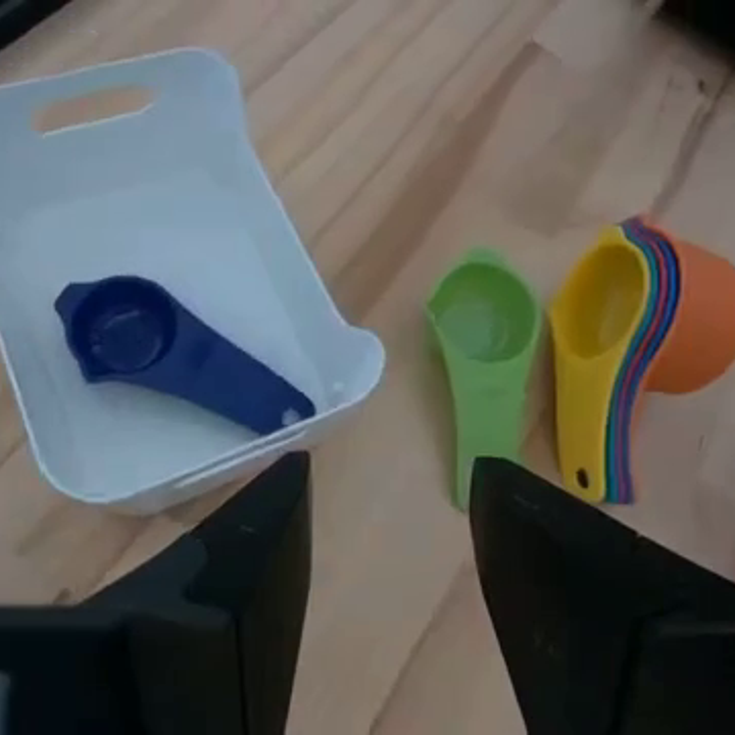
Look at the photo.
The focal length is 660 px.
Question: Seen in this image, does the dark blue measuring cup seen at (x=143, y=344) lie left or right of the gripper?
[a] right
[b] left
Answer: b

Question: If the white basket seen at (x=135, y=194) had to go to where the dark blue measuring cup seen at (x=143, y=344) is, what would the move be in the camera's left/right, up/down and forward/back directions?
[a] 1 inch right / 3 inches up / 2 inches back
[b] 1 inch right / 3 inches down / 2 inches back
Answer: b

